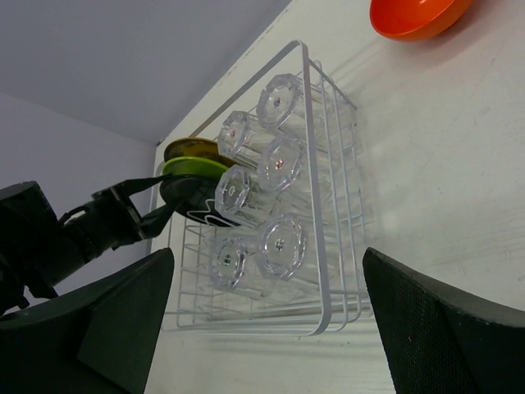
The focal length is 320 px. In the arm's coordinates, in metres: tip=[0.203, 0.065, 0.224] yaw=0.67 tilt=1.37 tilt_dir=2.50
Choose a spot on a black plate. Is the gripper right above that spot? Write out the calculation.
Black plate: at (184, 192)
Going straight down, the gripper lands at: (463, 279)
Offset right in the image: about -0.317 m
Offset up in the image: about 0.152 m
Image right, in the arm's axes = (cos(yaw), sin(yaw)) = (cos(0.67), sin(0.67)) = (0.784, 0.621)
Image up, in the arm's axes = (-sin(yaw), cos(yaw)) = (-0.621, 0.784)
Move = offset right * image right + offset up * image up = -0.317 * (0.784, 0.621) + 0.152 * (-0.621, 0.784) = (-0.343, -0.078) m
Goal = tip + move = (0.203, 0.065) + (-0.343, -0.078) = (-0.140, -0.013) m
Length of the move = sqrt((-0.343)^2 + (-0.078)^2) = 0.352 m
Lined up (within 0.02 m)? 0.352 >= 0.02, so no
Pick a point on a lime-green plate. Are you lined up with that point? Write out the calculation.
Lime-green plate: at (179, 166)
Going straight down, the gripper lands at: (463, 279)
Offset right in the image: about -0.296 m
Offset up in the image: about 0.181 m
Image right, in the arm's axes = (cos(yaw), sin(yaw)) = (cos(0.67), sin(0.67)) = (0.784, 0.621)
Image up, in the arm's axes = (-sin(yaw), cos(yaw)) = (-0.621, 0.784)
Move = offset right * image right + offset up * image up = -0.296 * (0.784, 0.621) + 0.181 * (-0.621, 0.784) = (-0.344, -0.042) m
Goal = tip + move = (0.203, 0.065) + (-0.344, -0.042) = (-0.141, 0.023) m
Length of the move = sqrt((-0.344)^2 + (-0.042)^2) = 0.347 m
Lined up (within 0.02 m)? 0.347 >= 0.02, so no
